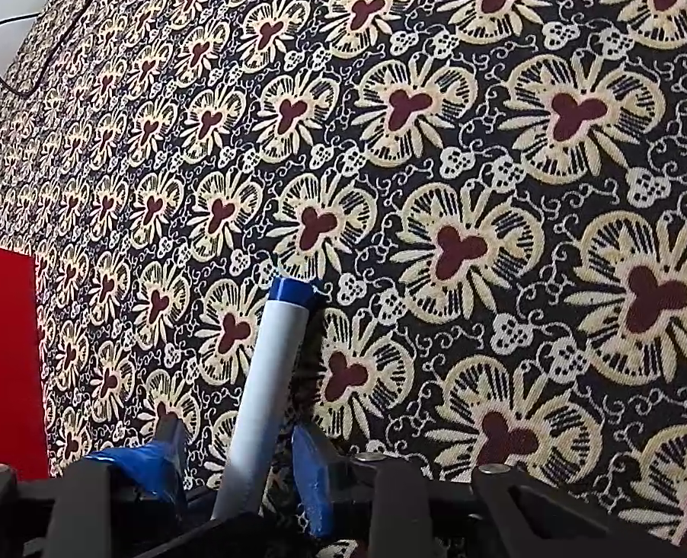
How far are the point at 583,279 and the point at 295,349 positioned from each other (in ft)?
0.272

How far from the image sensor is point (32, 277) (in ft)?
1.118

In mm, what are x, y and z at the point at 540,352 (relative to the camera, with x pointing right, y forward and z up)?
(47, 130, -17)

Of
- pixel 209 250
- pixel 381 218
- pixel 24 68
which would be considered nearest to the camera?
pixel 381 218

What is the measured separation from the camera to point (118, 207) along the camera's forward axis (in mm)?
280

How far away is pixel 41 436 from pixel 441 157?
26.3 cm

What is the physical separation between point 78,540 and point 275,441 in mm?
86

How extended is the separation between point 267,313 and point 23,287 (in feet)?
0.817

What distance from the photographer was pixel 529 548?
65mm

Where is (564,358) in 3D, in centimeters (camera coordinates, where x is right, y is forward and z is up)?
(5.2, 12.5, -1.8)

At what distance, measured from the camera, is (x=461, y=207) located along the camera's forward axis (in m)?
0.152

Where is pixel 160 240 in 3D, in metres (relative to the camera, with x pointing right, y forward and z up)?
(-0.081, 0.244, 0.017)

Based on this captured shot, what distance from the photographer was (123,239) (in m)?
0.269

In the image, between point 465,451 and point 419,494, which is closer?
point 419,494

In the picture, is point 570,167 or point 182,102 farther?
point 182,102

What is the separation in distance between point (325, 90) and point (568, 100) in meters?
0.092

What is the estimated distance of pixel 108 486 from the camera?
0.260ft

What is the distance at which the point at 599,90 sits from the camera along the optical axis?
132 millimetres

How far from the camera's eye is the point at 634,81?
126 mm

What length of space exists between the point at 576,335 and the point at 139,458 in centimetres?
9.9

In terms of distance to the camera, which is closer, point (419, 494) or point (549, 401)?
point (419, 494)

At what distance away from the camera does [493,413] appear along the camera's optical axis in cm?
13.3

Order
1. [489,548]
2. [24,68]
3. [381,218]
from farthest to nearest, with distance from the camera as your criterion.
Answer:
[24,68], [381,218], [489,548]
